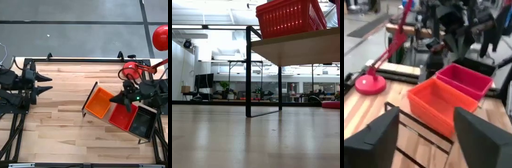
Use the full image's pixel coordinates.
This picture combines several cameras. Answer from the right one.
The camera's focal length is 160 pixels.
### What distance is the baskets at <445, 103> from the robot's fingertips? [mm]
371

